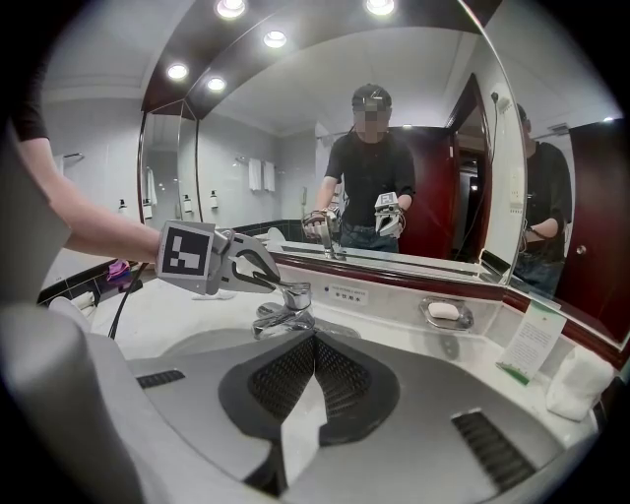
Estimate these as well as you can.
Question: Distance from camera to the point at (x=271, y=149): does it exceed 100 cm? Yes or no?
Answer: Yes.

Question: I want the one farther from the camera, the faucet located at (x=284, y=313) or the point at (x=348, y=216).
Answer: point at (x=348, y=216)

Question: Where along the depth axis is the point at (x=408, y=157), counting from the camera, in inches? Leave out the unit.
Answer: 27.5

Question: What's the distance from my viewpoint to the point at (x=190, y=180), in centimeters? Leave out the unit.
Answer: 99.0

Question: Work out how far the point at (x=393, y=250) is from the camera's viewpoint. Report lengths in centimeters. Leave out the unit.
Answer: 93.0

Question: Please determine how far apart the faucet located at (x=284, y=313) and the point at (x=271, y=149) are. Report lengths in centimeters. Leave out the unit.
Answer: 207.8

